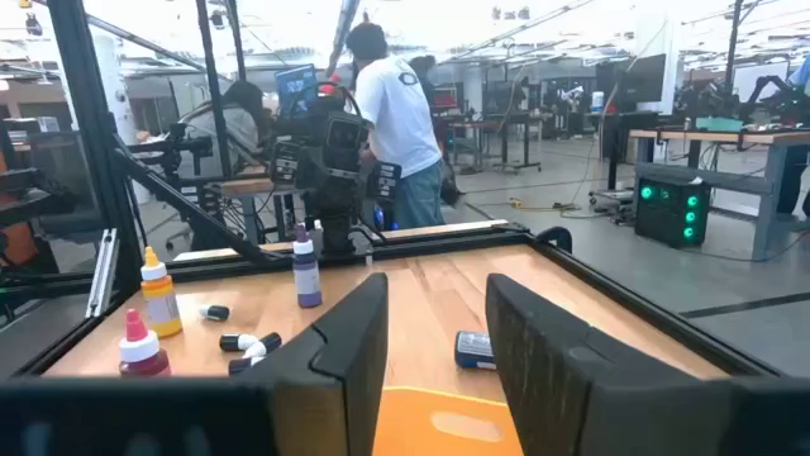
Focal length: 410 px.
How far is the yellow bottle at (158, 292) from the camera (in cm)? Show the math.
True size ≈ 11.7 cm
Endpoints: (148, 247), (168, 335)
Apparent size = √((168 - 148)² + (335 - 247)²) = 90 px
Distance from the camera = focal length · true size / apparent size = 410 · 11.7 / 90 = 53.3 cm
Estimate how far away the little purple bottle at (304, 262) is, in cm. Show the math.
True size ≈ 12.1 cm
Endpoints: (300, 224), (310, 307)
Apparent size = √((310 - 300)² + (307 - 224)²) = 84 px
Distance from the camera = focal length · true size / apparent size = 410 · 12.1 / 84 = 59.1 cm
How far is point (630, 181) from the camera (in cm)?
405.1
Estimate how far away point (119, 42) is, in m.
3.94
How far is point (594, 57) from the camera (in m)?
5.08
